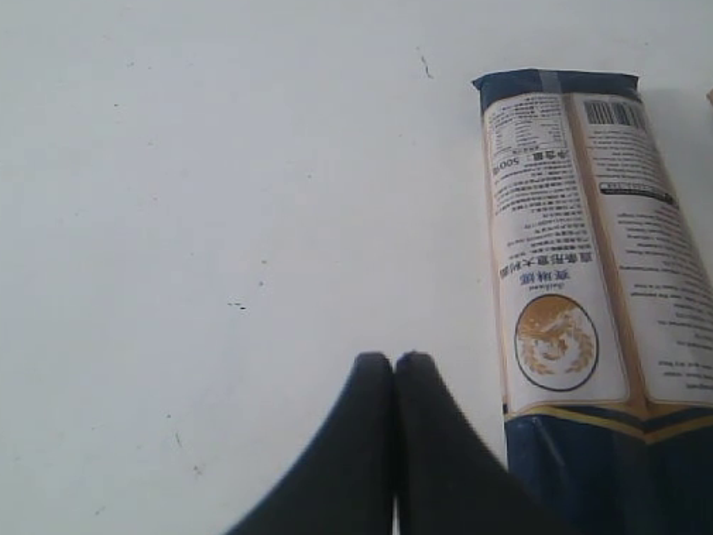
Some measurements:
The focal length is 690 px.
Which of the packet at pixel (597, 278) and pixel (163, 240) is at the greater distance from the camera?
pixel (163, 240)
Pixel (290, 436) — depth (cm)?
27.7 cm
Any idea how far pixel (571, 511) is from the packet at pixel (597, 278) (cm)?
9.6 cm
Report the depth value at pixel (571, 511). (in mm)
227 mm
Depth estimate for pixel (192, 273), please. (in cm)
34.5 cm
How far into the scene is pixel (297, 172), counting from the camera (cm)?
39.3 cm
